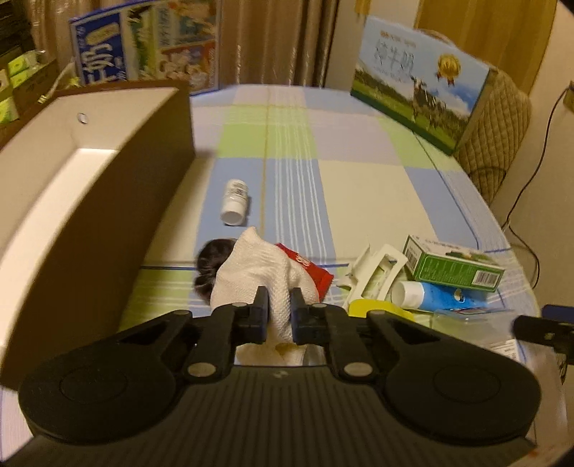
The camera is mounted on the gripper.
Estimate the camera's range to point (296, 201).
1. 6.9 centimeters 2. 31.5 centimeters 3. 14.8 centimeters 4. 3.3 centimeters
2. 31.5 centimeters

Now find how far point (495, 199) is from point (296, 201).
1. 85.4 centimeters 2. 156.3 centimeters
1. 85.4 centimeters

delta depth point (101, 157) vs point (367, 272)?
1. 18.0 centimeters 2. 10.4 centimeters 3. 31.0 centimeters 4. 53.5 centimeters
2. 10.4 centimeters

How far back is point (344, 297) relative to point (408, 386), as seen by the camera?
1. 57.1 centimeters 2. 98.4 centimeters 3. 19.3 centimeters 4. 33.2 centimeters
3. 19.3 centimeters

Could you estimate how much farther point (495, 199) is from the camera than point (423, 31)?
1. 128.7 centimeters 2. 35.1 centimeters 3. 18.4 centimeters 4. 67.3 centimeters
2. 35.1 centimeters

